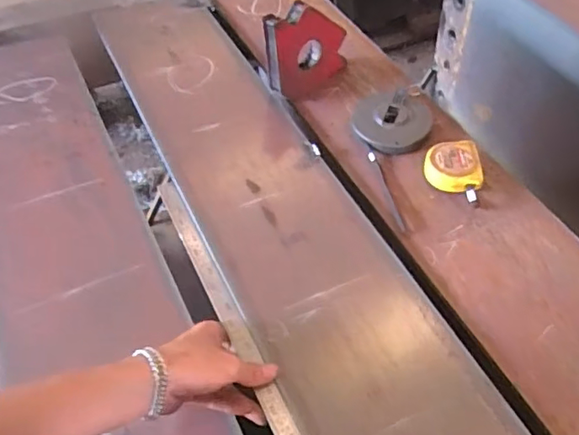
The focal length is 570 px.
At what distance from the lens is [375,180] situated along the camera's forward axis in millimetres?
723

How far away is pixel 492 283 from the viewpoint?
62.0 cm

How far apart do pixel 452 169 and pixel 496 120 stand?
0.853 meters

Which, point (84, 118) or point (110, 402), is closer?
point (110, 402)

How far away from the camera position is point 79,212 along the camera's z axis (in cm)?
68.0

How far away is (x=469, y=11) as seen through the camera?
50.84 inches

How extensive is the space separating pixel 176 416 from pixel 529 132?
1174 millimetres

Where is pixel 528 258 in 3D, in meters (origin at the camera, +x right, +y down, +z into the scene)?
(0.271, 0.046, 0.634)

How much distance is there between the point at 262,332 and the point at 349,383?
98mm

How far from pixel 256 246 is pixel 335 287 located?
101 millimetres

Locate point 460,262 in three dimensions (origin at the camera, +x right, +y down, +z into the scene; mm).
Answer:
(196, 51, 640)

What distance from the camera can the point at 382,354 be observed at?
21.55 inches

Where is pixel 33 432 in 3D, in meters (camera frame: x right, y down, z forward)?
(-0.177, 0.148, 0.398)

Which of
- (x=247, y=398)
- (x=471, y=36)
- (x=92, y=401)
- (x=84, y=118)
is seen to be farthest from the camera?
(x=471, y=36)

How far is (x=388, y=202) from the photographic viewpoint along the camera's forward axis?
2.307ft

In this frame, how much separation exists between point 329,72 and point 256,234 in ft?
1.066

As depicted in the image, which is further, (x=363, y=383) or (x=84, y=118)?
(x=84, y=118)

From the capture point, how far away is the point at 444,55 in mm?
1431

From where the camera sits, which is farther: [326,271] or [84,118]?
[84,118]

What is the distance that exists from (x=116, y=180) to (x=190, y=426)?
0.327m

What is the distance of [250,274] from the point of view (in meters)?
0.608

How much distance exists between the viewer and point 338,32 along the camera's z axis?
0.816 m

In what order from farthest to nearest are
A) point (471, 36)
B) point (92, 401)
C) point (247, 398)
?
point (471, 36), point (247, 398), point (92, 401)
